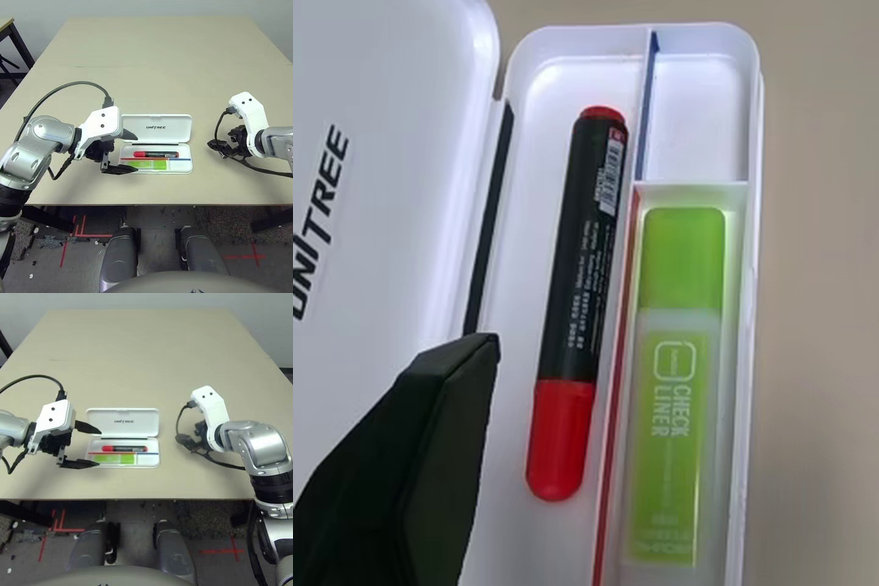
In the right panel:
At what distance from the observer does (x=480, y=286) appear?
0.230m

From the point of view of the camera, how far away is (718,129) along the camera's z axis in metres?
0.237

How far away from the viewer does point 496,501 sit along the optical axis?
204 mm

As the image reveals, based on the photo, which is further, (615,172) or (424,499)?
(615,172)

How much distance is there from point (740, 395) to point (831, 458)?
0.101 feet

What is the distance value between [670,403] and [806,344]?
0.046m

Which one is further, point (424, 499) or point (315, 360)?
point (315, 360)

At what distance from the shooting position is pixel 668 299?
0.207 metres

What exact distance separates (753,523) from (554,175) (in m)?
0.128

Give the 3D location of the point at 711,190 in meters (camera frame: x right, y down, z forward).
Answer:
(0.039, -0.032, 0.223)

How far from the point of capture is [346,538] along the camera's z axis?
7.8 cm

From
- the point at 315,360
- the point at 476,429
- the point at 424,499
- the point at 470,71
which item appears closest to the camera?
the point at 424,499

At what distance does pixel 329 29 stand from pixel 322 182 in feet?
0.136

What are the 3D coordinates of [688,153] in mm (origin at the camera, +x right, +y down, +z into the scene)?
(34, -46, 236)

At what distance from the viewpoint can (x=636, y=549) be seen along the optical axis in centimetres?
18.3

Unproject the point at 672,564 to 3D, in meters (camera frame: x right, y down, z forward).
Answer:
(0.022, 0.071, 0.180)

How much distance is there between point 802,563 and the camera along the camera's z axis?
0.184 meters

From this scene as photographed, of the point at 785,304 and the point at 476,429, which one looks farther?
the point at 785,304

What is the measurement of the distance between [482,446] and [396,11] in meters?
0.155

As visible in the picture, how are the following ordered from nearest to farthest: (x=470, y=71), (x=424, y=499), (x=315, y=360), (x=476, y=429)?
(x=424, y=499) → (x=476, y=429) → (x=315, y=360) → (x=470, y=71)

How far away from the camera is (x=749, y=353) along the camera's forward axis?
0.674 ft

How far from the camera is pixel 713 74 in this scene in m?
0.245

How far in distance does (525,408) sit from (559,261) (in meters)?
0.045
